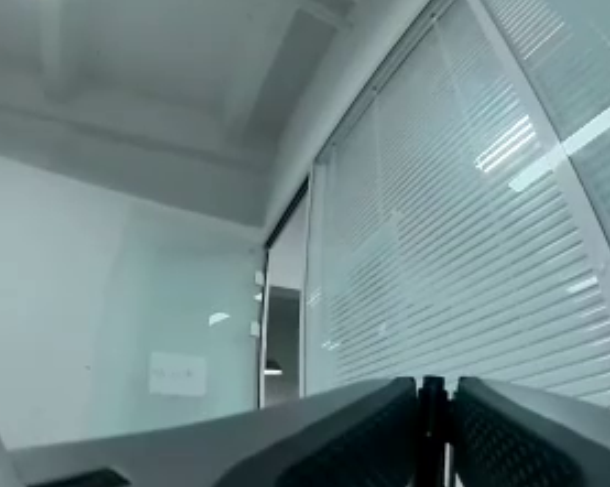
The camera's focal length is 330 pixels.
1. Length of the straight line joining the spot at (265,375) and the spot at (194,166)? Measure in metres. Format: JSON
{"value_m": 1.54}
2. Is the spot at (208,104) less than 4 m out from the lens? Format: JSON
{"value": true}
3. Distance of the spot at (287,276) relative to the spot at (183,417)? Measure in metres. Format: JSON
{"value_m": 1.07}
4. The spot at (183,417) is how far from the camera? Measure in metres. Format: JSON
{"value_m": 1.72}
